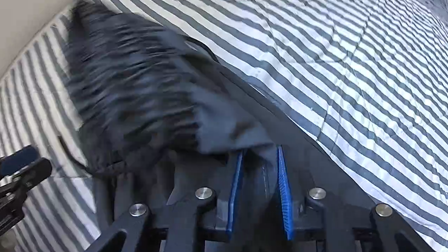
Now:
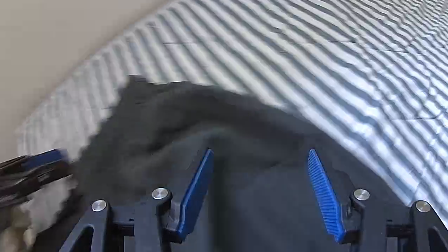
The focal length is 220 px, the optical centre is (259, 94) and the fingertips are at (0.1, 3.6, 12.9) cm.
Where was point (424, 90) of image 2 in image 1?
[326, 36]
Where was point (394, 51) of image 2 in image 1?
[295, 5]
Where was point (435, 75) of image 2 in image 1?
[340, 24]
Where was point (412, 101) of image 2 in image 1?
[312, 46]
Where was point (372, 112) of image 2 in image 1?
[266, 57]
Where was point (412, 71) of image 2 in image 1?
[313, 21]
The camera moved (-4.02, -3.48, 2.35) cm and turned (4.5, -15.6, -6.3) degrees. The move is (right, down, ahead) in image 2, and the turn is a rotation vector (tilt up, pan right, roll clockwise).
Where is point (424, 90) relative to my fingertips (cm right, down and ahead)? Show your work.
Same point in image 1: (326, 36)
Lens distortion: too large to triangulate
Depth by eye ≈ 21.2 cm
Right of the camera ≈ 20.1 cm
Down from the camera ≈ -0.5 cm
From the fingertips = (right, down, depth) - fingertips = (20.1, -0.5, 21.2) - (0.1, 3.6, 12.9) = (20.0, -4.1, 8.3) cm
Would the fingertips close on that exact spot? no
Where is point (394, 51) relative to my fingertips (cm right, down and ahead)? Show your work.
Same point in image 1: (295, 5)
Lens distortion: too large to triangulate
Depth by eye ≈ 24.2 cm
Right of the camera ≈ 17.6 cm
Down from the camera ≈ -5.6 cm
From the fingertips = (right, down, depth) - fingertips = (17.6, -5.6, 24.2) - (0.1, 3.6, 12.9) = (17.5, -9.2, 11.3) cm
Would the fingertips close on that exact spot? no
